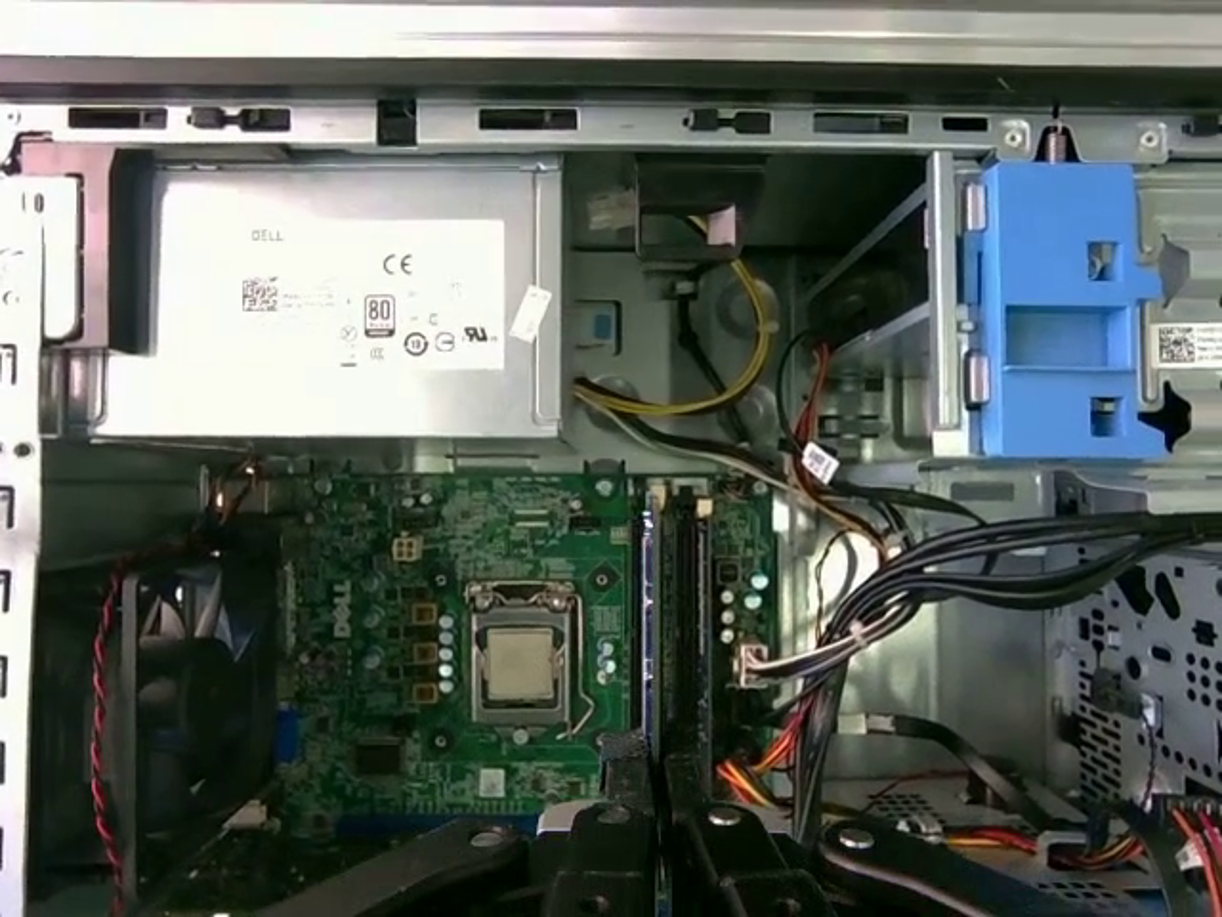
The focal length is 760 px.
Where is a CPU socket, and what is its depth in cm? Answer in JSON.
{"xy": [520, 619], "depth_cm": 34.8}
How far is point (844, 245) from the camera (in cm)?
33.6
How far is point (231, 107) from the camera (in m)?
0.20
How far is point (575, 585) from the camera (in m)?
0.35
